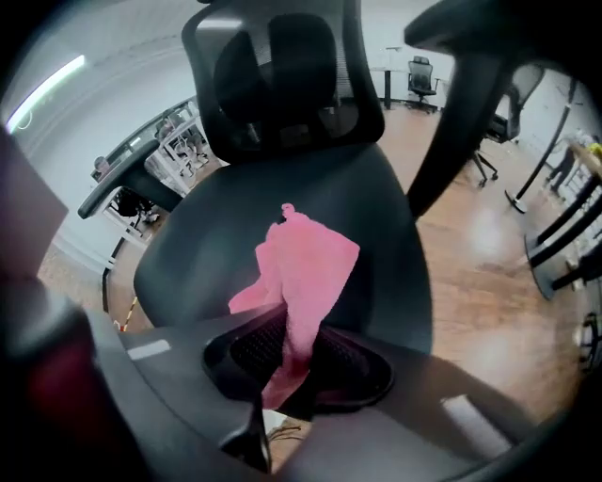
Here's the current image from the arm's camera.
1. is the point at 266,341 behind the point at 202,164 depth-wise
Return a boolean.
False
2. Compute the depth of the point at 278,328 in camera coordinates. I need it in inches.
3.4in
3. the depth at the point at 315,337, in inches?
3.6in
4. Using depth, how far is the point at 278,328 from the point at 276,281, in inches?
1.5in
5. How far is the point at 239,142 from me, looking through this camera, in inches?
11.9in
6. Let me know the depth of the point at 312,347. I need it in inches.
3.5in
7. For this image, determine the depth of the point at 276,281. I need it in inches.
4.4in
